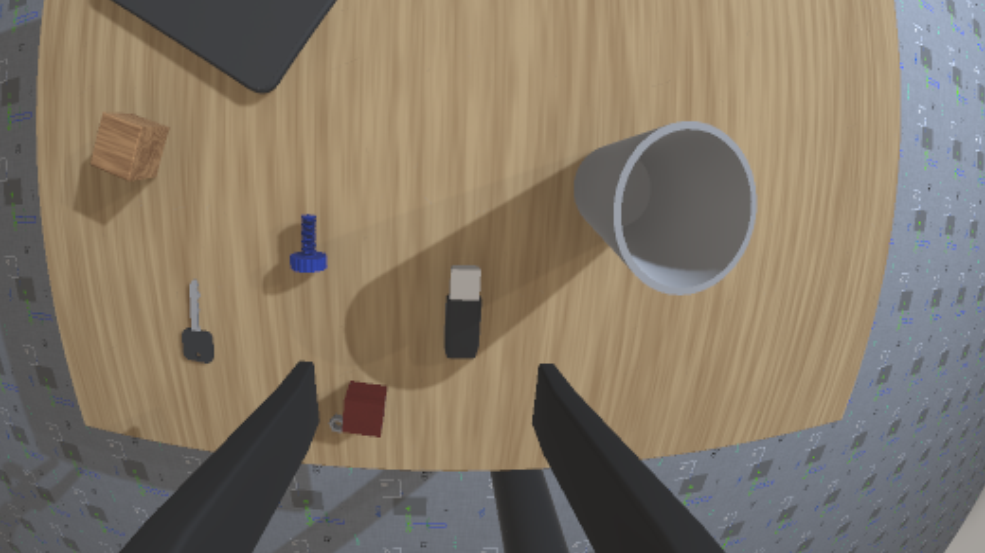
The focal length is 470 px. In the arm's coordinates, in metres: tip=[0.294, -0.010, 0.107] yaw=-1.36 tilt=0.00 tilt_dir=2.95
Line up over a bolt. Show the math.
Bolt: at (309, 249)
Spot straight below the gripper: (427, 287)
Gap right in the picture ≈ -0.060 m
Gap up in the picture ≈ 0.023 m
Picture right, in the arm's axes = (cos(yaw), sin(yaw)) = (cos(-1.36), sin(-1.36)) = (0.209, -0.978)
Picture up, in the arm's axes = (-sin(yaw), cos(yaw)) = (0.978, 0.209)
Move = gap right × picture right + gap up × picture up = -0.060 × (0.209, -0.978) + 0.023 × (0.978, 0.209) = (0.010, 0.063) m
Goal = tip + move = (0.294, -0.010) + (0.010, 0.063) = (0.304, 0.053) m
Distance to move = √(0.010² + 0.063²) = 0.064 m
Already lined up (within 0.02 m)? 0.064 ≥ 0.02, so no
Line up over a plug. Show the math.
Plug: at (463, 313)
Spot straight below the gripper: (427, 287)
Gap right in the picture ≈ 0.018 m
Gap up in the picture ≈ -0.010 m
Picture right, in the arm's axes = (cos(yaw), sin(yaw)) = (cos(-1.36), sin(-1.36)) = (0.209, -0.978)
Picture up, in the arm's axes = (-sin(yaw), cos(yaw)) = (0.978, 0.209)
Move = gap right × picture right + gap up × picture up = 0.018 × (0.209, -0.978) + (-0.010) × (0.978, 0.209) = (-0.006, -0.020) m
Goal = tip + move = (0.294, -0.010) + (-0.006, -0.020) = (0.288, -0.030) m
Distance to move = √((-0.006)² + (-0.020)²) = 0.021 m
Already lined up (within 0.02 m)? 0.021 ≥ 0.02, so no
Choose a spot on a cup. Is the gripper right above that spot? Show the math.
Cup: at (671, 203)
Spot straight below the gripper: (427, 287)
Gap right in the picture ≈ 0.122 m
Gap up in the picture ≈ 0.051 m
Picture right, in the arm's axes = (cos(yaw), sin(yaw)) = (cos(-1.36), sin(-1.36)) = (0.209, -0.978)
Picture up, in the arm's axes = (-sin(yaw), cos(yaw)) = (0.978, 0.209)
Move = gap right × picture right + gap up × picture up = 0.122 × (0.209, -0.978) + 0.051 × (0.978, 0.209) = (0.075, -0.109) m
Goal = tip + move = (0.294, -0.010) + (0.075, -0.109) = (0.369, -0.119) m
Distance to move = √(0.075² + (-0.109)²) = 0.132 m
Lined up (within 0.02 m)? 0.132 ≥ 0.02, so no
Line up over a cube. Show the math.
Cube: at (364, 410)
Spot straight below the gripper: (427, 287)
Gap right in the picture ≈ -0.033 m
Gap up in the picture ≈ -0.063 m
Picture right, in the arm's axes = (cos(yaw), sin(yaw)) = (cos(-1.36), sin(-1.36)) = (0.209, -0.978)
Picture up, in the arm's axes = (-sin(yaw), cos(yaw)) = (0.978, 0.209)
Move = gap right × picture right + gap up × picture up = -0.033 × (0.209, -0.978) + (-0.063) × (0.978, 0.209) = (-0.069, 0.019) m
Goal = tip + move = (0.294, -0.010) + (-0.069, 0.019) = (0.225, 0.009) m
Distance to move = √((-0.069)² + 0.019²) = 0.072 m
Already lined up (within 0.02 m)? 0.072 ≥ 0.02, so no
